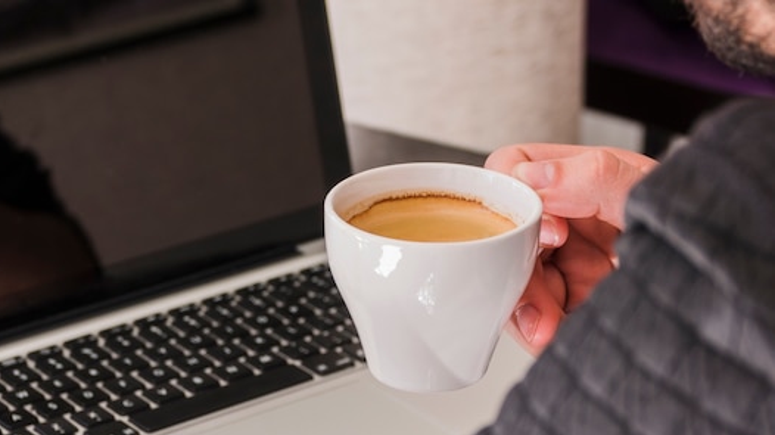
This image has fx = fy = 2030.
Operator: Report the point-to-point distance between the cup rim seen at <435, 165> and the black keyboard key seen at <218, 398>. A rough figure will do. Reply in plain English.
Robot: As the crow flies, the cup rim seen at <435, 165> to the black keyboard key seen at <218, 398> is 168 mm.
Operator: How wide is the white coffee cup seen at <430, 280>, for grasping purposes? A rough figure will do. Reply in plain English.
Robot: From the image, the width of the white coffee cup seen at <430, 280> is estimated at 81 mm.
Operator: Tell me how far into the scene the cup rim seen at <435, 165> sits, measured from the camera. A rough figure will do. Reply in plain English.
Robot: The cup rim seen at <435, 165> sits 766 mm from the camera.
Operator: Who's farther from the camera here, the white coffee cup seen at <430, 280> or the black keyboard key seen at <218, 398>? Reply in plain English.
Robot: Of the white coffee cup seen at <430, 280> and the black keyboard key seen at <218, 398>, the one with the larger depth is the black keyboard key.
